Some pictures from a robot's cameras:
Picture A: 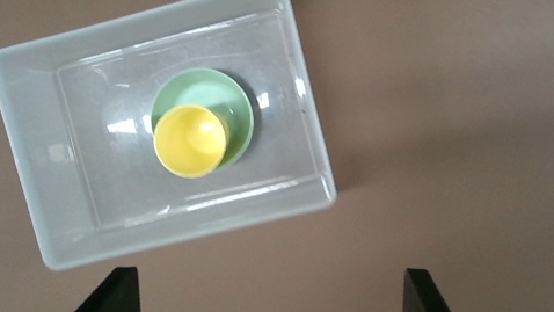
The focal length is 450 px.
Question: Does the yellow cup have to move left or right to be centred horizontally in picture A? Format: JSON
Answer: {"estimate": "right"}

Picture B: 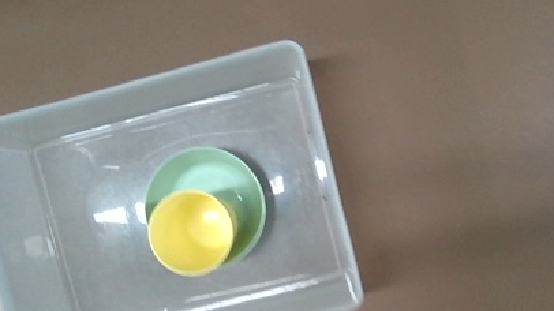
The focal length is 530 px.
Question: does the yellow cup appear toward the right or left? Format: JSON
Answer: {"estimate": "left"}

